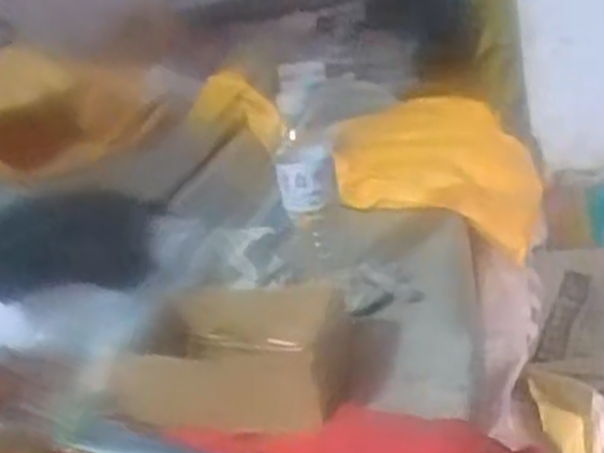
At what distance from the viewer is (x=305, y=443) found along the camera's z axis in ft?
2.204

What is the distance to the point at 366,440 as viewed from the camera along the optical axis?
65.0cm

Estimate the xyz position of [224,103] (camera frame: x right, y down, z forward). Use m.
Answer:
(-0.110, -0.175, 1.204)

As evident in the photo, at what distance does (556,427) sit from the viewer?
3.925 ft

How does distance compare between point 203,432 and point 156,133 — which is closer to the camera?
point 203,432

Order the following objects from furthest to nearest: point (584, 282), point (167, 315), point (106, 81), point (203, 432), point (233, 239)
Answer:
point (584, 282) > point (106, 81) > point (233, 239) > point (167, 315) > point (203, 432)

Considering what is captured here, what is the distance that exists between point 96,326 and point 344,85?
1704mm

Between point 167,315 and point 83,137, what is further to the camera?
point 83,137

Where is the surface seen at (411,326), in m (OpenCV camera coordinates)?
(0.108, 0.099, 0.839)

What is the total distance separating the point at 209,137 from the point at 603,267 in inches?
35.74

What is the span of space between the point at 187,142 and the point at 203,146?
24 millimetres

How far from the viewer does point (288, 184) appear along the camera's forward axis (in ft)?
2.984

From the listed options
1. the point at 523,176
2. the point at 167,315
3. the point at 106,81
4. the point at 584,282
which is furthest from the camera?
the point at 584,282

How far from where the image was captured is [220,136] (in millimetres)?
1216

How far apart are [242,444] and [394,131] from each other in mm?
777

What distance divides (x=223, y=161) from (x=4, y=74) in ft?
1.076

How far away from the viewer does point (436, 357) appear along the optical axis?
774 millimetres

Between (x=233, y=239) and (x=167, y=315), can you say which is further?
(x=233, y=239)

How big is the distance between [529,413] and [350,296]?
0.540m

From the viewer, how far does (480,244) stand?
1.166 metres

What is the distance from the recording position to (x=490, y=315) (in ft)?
3.891

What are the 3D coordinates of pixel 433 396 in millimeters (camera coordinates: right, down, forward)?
(115, 148, 743)

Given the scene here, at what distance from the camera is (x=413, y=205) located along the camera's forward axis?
115.9 centimetres
